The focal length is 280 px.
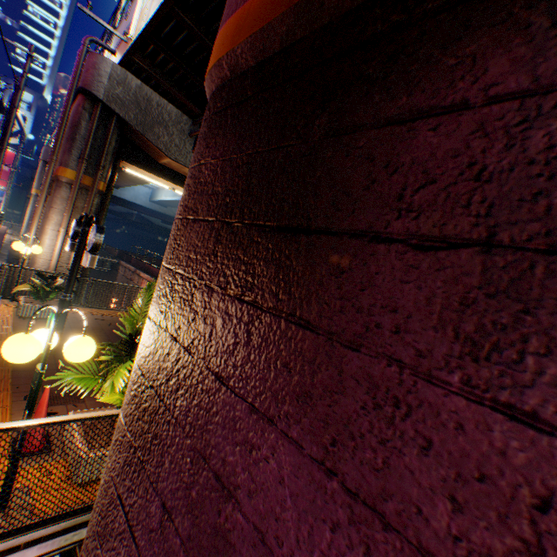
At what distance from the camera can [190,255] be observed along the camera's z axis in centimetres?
188

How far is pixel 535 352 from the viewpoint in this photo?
0.63 m

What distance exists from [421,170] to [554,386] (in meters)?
0.66

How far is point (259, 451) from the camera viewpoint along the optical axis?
1.13 metres

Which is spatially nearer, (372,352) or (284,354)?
(372,352)

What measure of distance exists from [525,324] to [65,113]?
14253mm

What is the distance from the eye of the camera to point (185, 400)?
1.57 metres

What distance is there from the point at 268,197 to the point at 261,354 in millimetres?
766

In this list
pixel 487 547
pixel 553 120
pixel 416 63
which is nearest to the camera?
pixel 487 547

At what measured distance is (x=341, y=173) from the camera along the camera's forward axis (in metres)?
1.11

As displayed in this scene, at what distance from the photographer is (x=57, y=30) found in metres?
52.8

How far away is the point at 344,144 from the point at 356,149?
0.07 m

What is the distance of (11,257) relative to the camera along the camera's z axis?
1823 cm

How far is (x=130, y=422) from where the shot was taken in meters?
2.02

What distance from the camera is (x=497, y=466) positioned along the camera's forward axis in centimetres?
64

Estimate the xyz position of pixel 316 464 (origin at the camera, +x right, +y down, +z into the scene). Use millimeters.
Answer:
(129, 631, 945)

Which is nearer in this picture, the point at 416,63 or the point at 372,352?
the point at 372,352

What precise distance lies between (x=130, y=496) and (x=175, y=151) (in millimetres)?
12911

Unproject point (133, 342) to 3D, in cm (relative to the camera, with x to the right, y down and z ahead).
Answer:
(-192, 85, 370)

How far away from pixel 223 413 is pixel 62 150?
45.8 ft

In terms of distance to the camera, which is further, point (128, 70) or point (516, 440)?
point (128, 70)

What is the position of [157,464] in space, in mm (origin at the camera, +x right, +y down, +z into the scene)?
(-721, 1103, 1653)

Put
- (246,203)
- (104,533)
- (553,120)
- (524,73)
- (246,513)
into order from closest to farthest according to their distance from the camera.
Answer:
(553,120), (524,73), (246,513), (246,203), (104,533)
